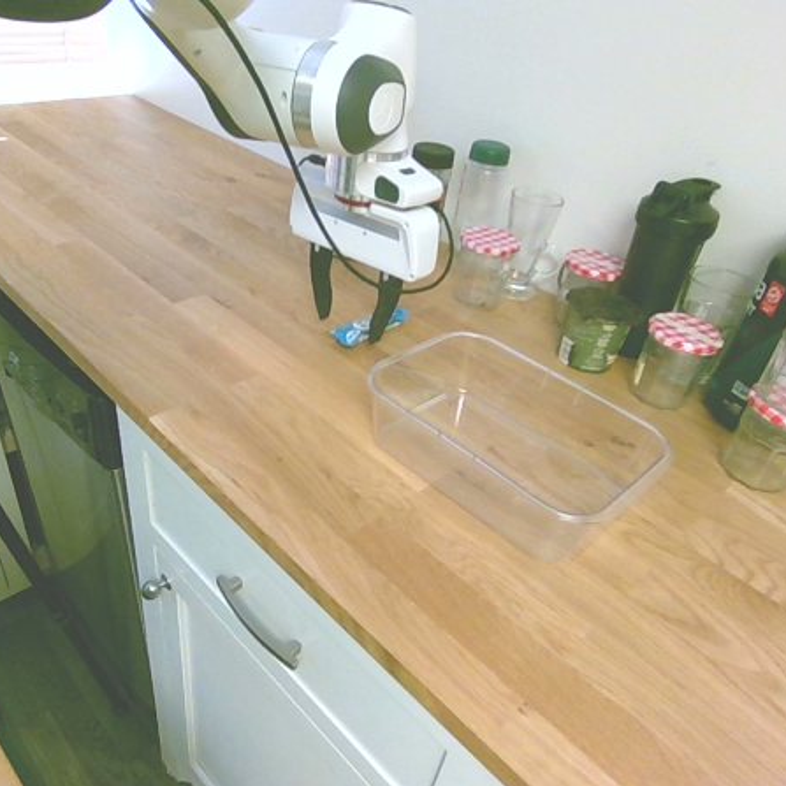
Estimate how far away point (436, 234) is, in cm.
73.3
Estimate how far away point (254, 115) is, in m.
0.638
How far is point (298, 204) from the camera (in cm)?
81.6
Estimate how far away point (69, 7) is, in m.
0.282
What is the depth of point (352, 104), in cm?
59.5
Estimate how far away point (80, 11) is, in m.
0.288
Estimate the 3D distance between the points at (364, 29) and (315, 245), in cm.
25.9
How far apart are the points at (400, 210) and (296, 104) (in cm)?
15.3
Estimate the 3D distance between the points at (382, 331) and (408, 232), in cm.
14.2
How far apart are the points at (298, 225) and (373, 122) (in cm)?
23.1
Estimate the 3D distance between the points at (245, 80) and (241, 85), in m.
0.006
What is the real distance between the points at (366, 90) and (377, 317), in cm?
26.6
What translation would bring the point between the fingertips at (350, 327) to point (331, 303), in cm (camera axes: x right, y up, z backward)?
-2.4, 3.3, -1.5
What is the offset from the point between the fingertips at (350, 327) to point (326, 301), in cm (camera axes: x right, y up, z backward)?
-3.1, 3.4, -0.6
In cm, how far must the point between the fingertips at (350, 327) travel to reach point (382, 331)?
5.1
